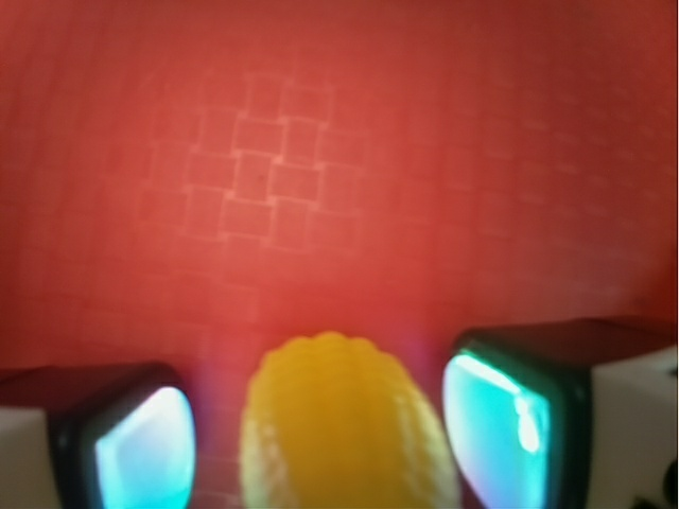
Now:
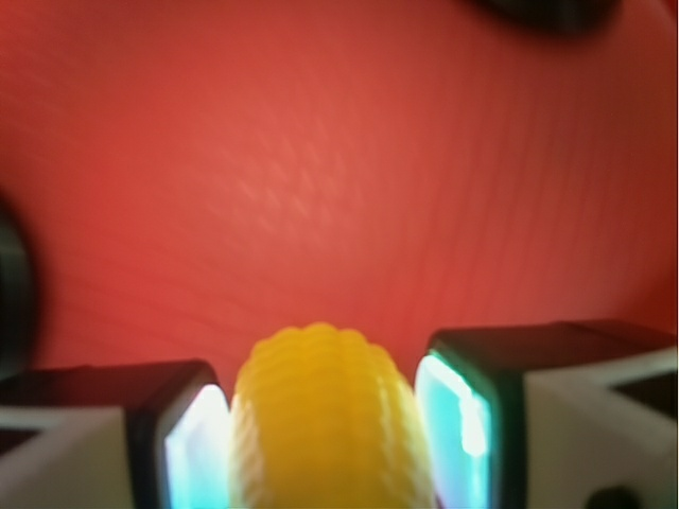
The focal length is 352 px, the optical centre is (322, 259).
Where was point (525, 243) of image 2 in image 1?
[588, 131]
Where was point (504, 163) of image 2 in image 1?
[538, 26]
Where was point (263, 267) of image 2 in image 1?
[205, 206]
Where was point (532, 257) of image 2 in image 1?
[599, 149]
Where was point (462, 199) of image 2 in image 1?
[491, 75]
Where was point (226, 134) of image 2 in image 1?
[132, 21]
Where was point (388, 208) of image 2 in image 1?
[387, 96]
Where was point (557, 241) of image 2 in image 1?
[626, 126]
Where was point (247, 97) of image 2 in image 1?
out of view
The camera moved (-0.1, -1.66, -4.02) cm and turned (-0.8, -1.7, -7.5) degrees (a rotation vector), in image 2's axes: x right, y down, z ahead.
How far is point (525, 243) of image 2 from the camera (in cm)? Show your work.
Same point in image 1: (588, 131)
Lens distortion: too large to triangulate
Estimated depth ≈ 11.3 cm
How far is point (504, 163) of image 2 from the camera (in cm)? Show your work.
Same point in image 1: (538, 26)
Lens distortion: too large to triangulate
Estimated depth ≈ 11.3 cm
